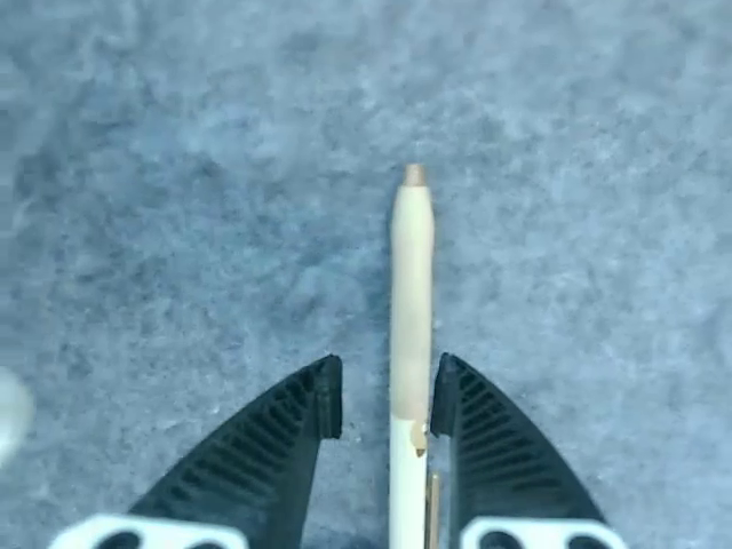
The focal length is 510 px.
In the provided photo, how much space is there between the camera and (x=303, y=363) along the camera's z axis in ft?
0.50

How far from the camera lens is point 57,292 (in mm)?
158

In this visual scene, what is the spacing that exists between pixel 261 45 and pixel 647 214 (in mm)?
108

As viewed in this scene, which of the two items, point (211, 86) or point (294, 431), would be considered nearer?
point (294, 431)

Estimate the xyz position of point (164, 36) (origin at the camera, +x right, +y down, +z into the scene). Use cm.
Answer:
(-5.7, -6.3, 13.7)

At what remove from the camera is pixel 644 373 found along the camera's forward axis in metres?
0.14

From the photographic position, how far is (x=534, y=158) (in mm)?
132

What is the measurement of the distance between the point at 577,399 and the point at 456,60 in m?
0.10

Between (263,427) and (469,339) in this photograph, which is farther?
(469,339)

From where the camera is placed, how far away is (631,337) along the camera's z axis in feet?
0.46

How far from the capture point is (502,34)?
126 mm

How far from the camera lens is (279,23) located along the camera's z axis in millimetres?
132

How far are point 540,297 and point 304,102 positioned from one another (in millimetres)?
81

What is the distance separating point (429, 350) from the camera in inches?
5.54

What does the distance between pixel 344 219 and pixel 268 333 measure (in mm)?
41

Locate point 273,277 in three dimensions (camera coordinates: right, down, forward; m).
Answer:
(-0.030, 0.001, 0.147)

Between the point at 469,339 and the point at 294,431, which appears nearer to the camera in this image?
the point at 294,431

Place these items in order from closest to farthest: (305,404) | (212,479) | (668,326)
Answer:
(212,479)
(305,404)
(668,326)

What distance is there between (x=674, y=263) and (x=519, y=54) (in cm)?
6.6

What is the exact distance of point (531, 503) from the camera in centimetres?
8.2

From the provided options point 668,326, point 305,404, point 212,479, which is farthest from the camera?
point 668,326

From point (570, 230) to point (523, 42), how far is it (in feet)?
0.16

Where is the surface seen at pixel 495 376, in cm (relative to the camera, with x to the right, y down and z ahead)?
(3.3, 2.9, 14.6)
